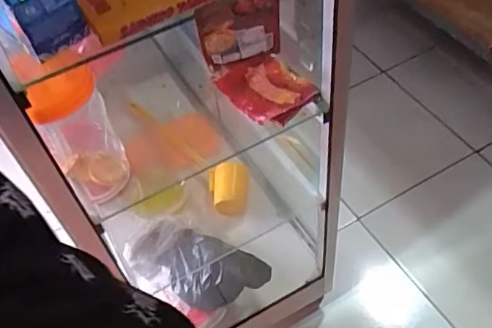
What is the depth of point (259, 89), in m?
0.705
